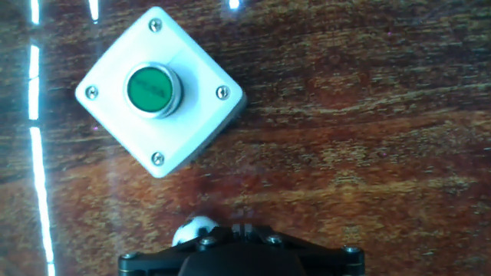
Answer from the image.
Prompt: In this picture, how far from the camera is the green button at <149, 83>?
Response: 18 cm or so.

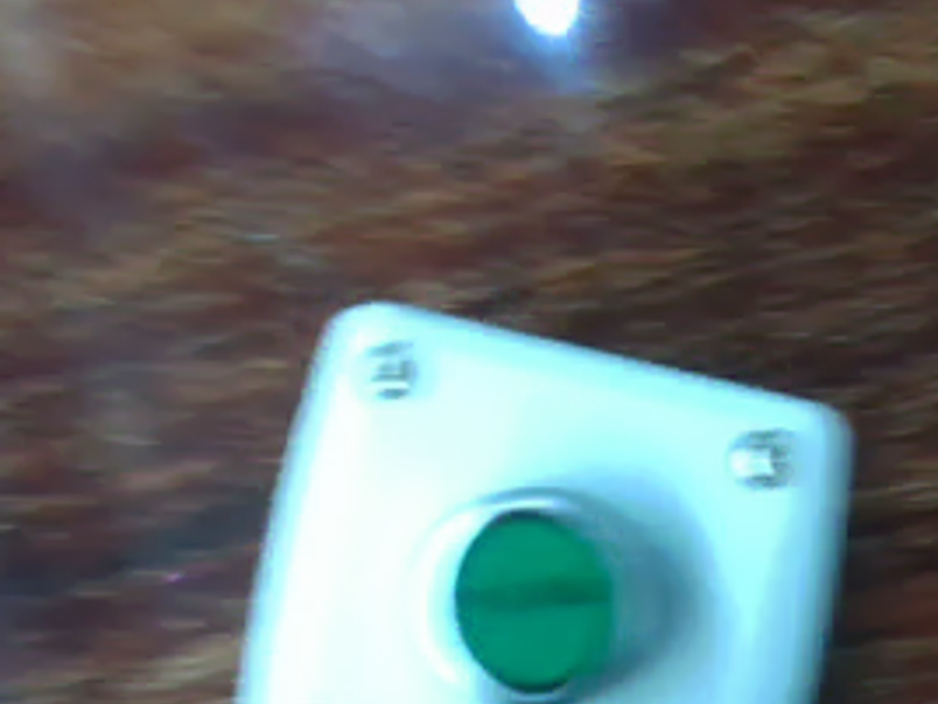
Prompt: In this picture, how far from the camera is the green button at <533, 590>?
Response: 20 cm or so.

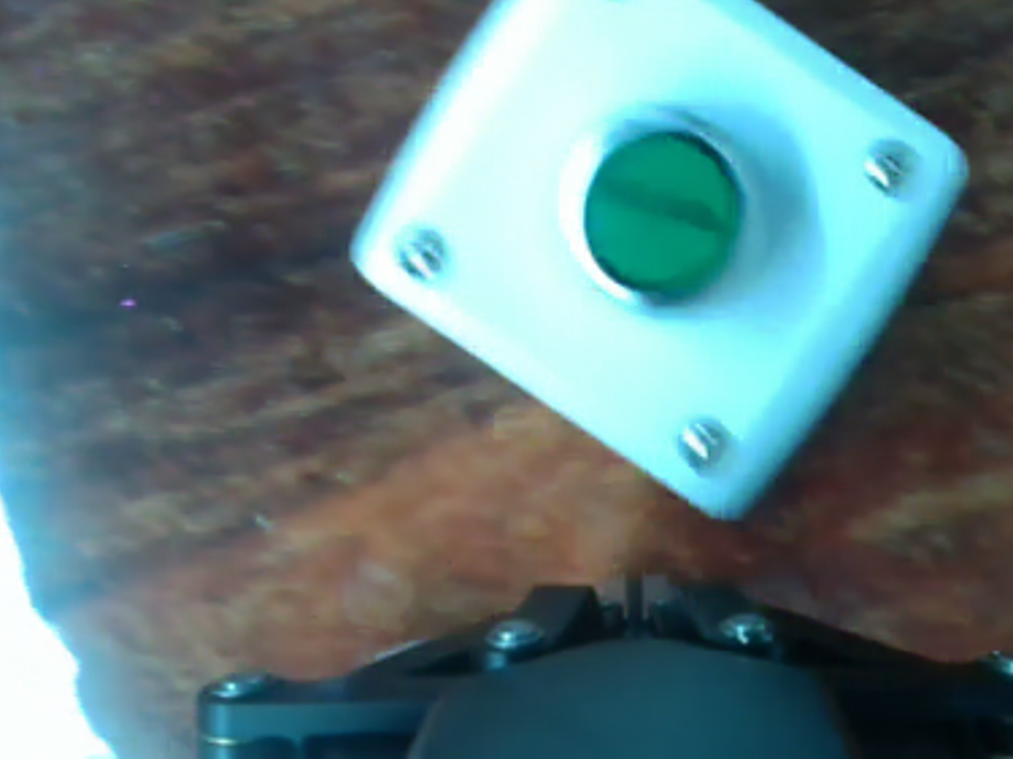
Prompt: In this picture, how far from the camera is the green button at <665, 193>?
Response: 17 cm or so.

